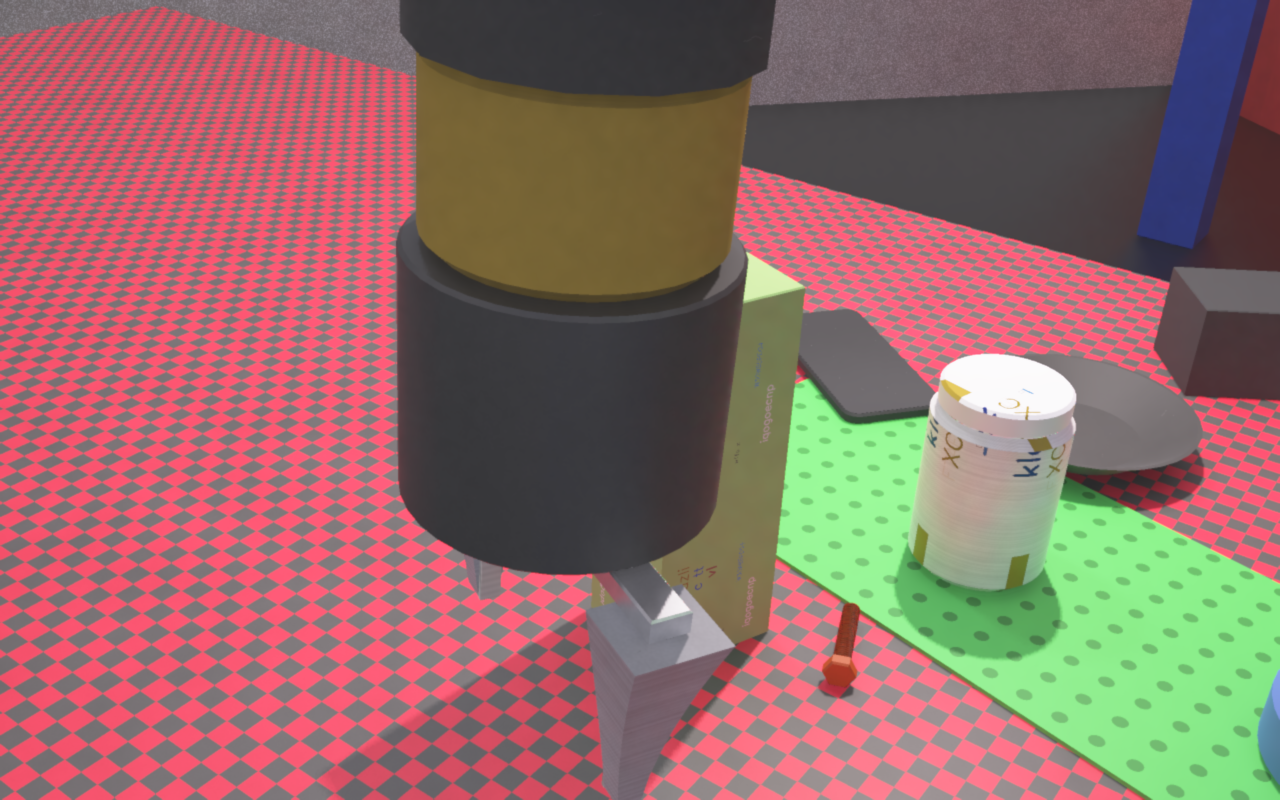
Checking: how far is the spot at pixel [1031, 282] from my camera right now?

45.6 inches

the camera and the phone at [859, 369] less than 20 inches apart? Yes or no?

No

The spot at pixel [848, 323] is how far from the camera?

41.3 inches

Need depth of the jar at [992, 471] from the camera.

28.5 inches

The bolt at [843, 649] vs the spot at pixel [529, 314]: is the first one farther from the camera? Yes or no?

Yes

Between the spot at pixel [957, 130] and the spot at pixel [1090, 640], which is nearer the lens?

The spot at pixel [1090, 640]

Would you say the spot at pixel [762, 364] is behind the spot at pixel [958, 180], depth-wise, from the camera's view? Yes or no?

No

